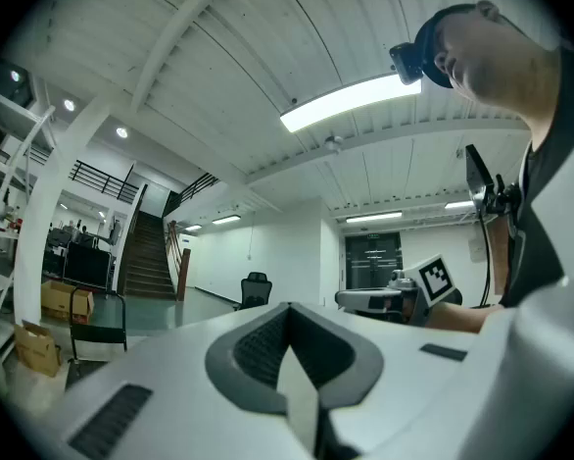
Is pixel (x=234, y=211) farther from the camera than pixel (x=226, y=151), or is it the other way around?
pixel (x=234, y=211)
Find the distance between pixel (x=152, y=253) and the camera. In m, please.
3.58
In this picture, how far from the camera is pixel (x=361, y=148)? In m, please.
1.56
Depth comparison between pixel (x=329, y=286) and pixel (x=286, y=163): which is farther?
pixel (x=329, y=286)
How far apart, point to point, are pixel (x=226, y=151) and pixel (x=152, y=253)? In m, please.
4.01
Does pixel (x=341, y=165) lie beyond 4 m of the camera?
no
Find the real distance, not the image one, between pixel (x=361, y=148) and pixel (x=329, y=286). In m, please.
2.71
